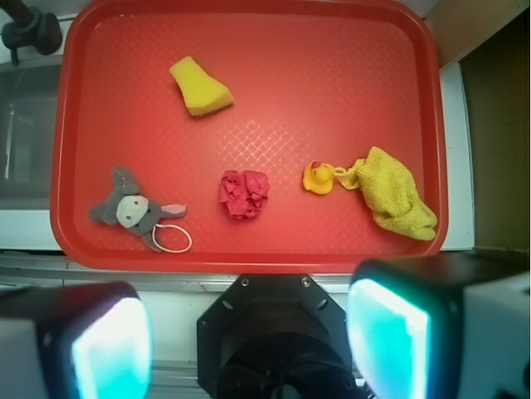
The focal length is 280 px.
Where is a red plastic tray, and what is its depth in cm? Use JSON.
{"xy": [248, 32], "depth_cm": 30.6}
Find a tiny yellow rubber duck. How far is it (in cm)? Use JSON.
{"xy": [318, 177], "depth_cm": 28.5}
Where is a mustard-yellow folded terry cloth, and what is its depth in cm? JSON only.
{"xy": [394, 193], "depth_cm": 27.7}
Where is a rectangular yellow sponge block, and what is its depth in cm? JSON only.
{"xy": [200, 86], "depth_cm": 28.6}
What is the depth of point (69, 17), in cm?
30.3
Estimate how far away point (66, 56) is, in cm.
28.5
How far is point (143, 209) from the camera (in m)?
0.263
